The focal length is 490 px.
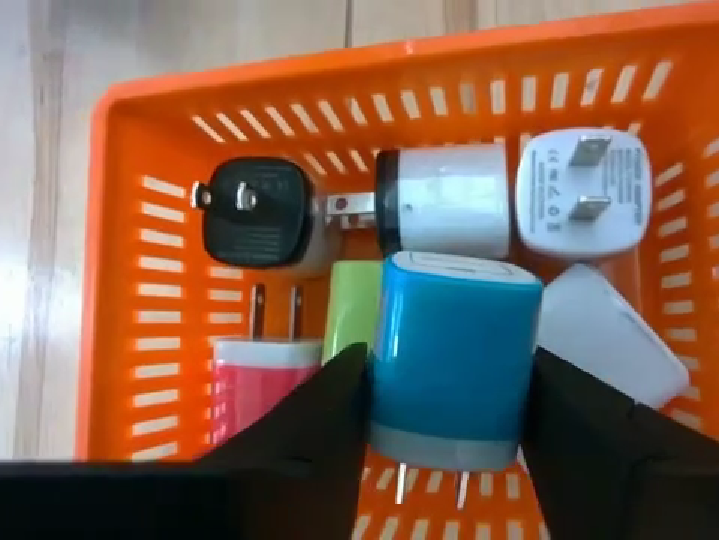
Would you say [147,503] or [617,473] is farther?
[617,473]

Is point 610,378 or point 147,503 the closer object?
point 147,503

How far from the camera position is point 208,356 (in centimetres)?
14.6

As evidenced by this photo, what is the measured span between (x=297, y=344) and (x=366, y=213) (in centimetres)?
3.9

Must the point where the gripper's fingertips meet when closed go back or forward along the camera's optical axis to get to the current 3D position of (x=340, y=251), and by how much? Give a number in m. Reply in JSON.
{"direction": "forward", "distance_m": 0.041}

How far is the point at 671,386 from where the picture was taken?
10.0 centimetres

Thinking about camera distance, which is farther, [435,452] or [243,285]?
[243,285]

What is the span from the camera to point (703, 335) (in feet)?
0.344

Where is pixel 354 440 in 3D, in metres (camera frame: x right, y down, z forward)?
(-0.001, 0.028, 0.080)

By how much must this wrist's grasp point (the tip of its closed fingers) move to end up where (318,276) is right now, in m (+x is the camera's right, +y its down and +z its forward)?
(-0.032, -0.018, 0.043)

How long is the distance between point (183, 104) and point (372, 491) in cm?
10.5

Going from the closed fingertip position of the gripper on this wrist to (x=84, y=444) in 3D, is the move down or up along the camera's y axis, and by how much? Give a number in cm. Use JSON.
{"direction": "down", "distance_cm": 2.0}

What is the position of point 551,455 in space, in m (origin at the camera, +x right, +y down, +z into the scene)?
(0.033, 0.031, 0.079)

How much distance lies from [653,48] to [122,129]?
4.74 inches

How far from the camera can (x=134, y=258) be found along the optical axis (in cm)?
12.6

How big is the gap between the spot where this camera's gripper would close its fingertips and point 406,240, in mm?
31

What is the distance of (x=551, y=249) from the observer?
107 millimetres

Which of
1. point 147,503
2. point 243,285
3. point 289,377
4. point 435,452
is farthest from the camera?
point 243,285

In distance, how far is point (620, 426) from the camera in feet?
0.209

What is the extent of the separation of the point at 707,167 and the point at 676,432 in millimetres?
68

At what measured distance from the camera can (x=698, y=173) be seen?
0.104 meters

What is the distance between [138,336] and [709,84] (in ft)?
0.471

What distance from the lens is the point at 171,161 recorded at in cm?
13.4

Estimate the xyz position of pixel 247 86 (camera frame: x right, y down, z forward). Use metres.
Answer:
(-0.025, -0.041, 0.112)

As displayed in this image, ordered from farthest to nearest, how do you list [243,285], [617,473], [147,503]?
[243,285]
[617,473]
[147,503]

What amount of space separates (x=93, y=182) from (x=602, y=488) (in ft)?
0.403

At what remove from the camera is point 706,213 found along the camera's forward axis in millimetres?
102
